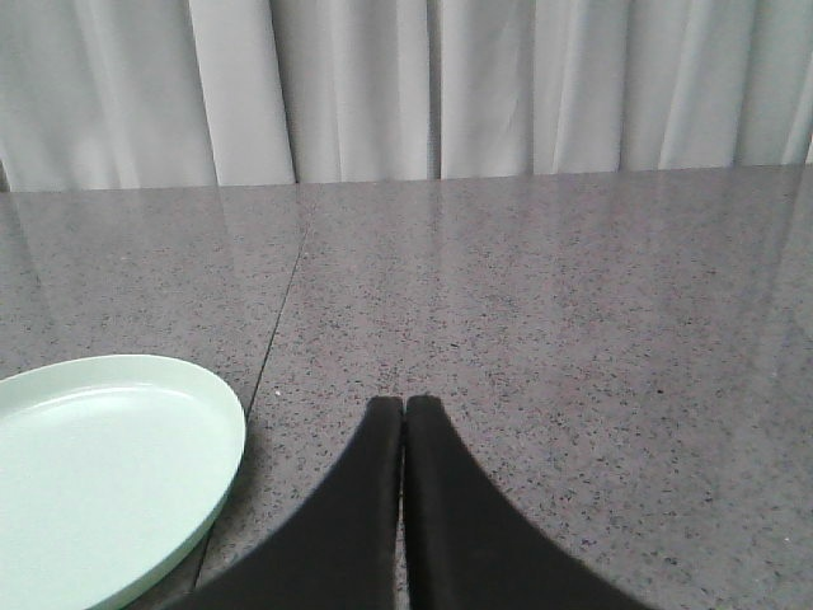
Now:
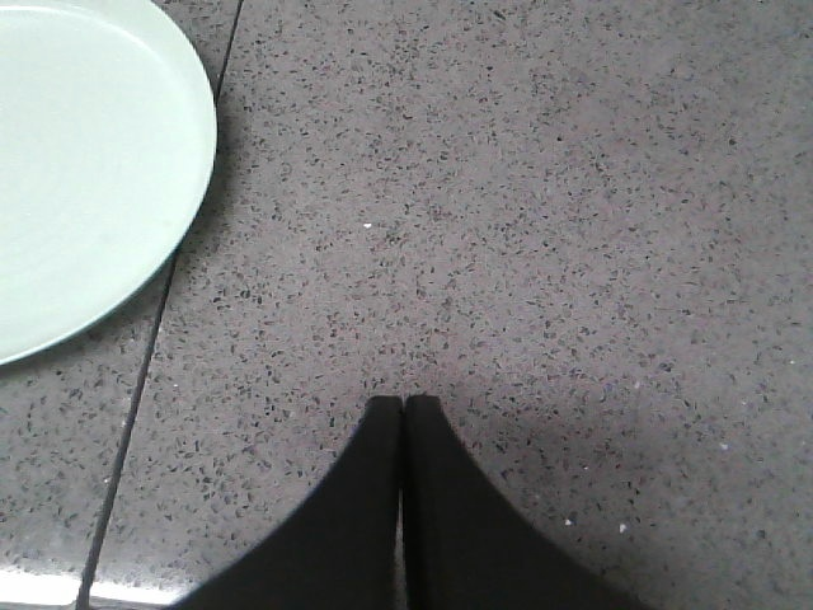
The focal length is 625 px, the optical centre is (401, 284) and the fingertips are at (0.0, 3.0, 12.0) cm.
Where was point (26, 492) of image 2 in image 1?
out of view
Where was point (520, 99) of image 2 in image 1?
[482, 389]
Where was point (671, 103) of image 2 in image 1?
[602, 375]
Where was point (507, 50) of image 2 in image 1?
[465, 363]
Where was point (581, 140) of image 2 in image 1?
[538, 407]
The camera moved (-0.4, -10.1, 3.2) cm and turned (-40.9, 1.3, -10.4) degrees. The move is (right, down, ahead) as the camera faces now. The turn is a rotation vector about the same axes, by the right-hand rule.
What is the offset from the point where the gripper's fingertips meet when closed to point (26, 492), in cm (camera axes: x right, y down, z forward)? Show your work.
Same point in image 1: out of view, so can't triangulate
Estimated depth ≈ 20.8 cm
Right of the camera ≈ -12.3 cm
Down from the camera ≈ 6.9 cm
From the fingertips = (right, down, depth) − fingertips = (-12.3, 6.9, 20.8) − (0.0, 3.0, 12.0) = (-12.3, 3.9, 8.8) cm
If I closed now, would that point be between the fingertips? no
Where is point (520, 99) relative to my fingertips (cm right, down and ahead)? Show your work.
Same point in image 1: (482, 389)
Lens distortion: small
Corrected for the turn = (482, 389) rotated by (40.9, -1.3, 10.4) degrees = (501, -78)
Parallax in y = -78 − 99 = -177 px
Pixels from centre = -78 − 284 = -362 px
Depth = (focal length × move down − pixels from centre × move ahead) ÷ parallax = (625 × (-10.1) − (-362) × 3.2) ÷ (-177) = (-6312.5 − (-1158.4)) ÷ (-177) = -5154.1 ÷ (-177) = 29.1 cm
Right of the camera = (x − centre x) × depth ÷ focal length = (520 − 401) × 29.1 ÷ 625 = 5.5 cm
Down from the camera = (y − centre y) × depth ÷ focal length = (99 − 284) × 29.1 ÷ 625 = -8.6 cm
From the fingertips = (right, down, depth) − fingertips = (5.5, -8.6, 29.1) − (0.0, 3.0, 12.0) = (5.5, -11.6, 17.1) cm
If I closed now, would that point be between the fingertips? no
